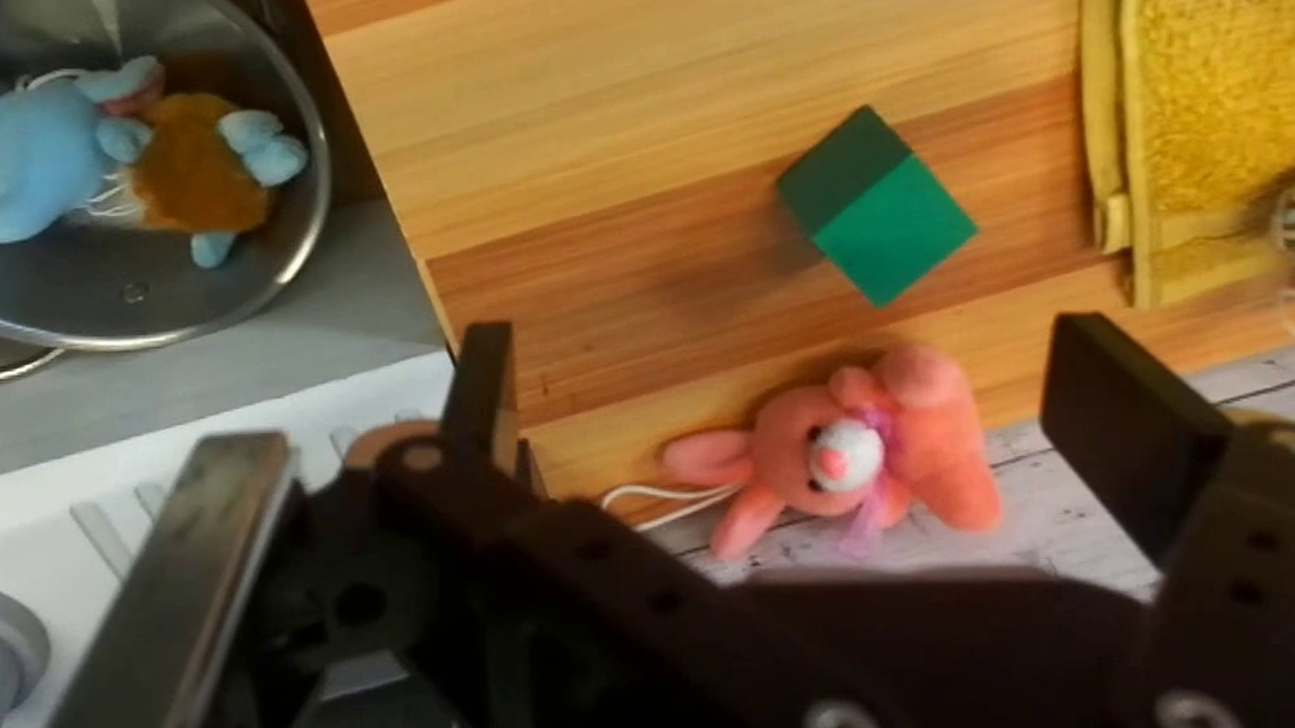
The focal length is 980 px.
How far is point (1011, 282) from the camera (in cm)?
26.6
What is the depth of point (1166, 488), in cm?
12.4
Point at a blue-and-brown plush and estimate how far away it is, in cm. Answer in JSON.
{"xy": [40, 146], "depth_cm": 28.1}
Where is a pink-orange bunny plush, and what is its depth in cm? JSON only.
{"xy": [945, 449], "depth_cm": 26.5}
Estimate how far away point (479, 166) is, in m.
0.232
